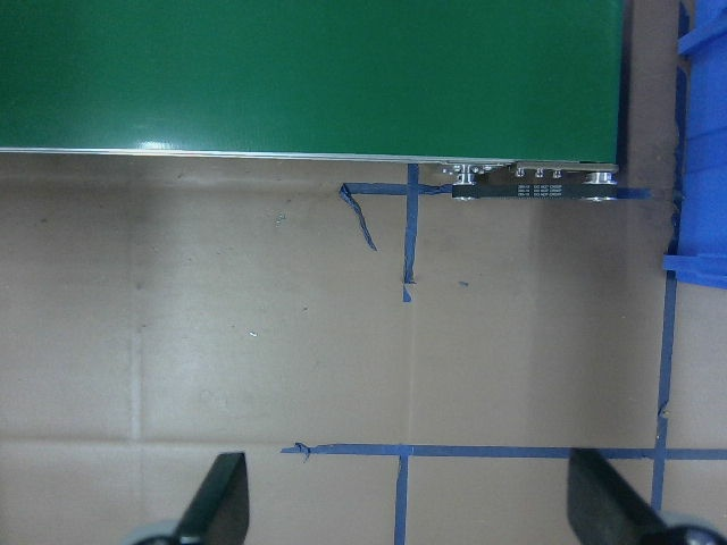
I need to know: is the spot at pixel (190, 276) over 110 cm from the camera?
No
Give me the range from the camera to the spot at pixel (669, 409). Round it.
48 cm
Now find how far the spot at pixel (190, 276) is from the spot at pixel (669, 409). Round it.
46 cm
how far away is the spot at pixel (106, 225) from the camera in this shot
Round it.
47 cm
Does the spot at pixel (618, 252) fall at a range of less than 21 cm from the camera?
No
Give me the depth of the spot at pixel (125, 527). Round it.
49 cm
